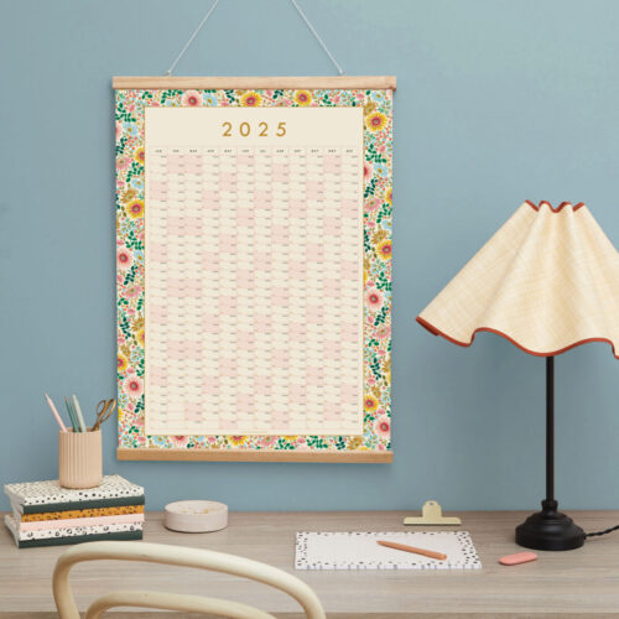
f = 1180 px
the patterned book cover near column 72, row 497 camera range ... 1.8 m
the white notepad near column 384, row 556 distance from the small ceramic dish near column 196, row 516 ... 0.3 m
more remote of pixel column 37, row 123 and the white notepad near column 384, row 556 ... pixel column 37, row 123
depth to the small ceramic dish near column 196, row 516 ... 1.8 m
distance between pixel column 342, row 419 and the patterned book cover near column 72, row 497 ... 0.5 m
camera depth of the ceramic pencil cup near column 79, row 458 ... 1.8 m
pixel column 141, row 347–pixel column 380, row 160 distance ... 0.5 m
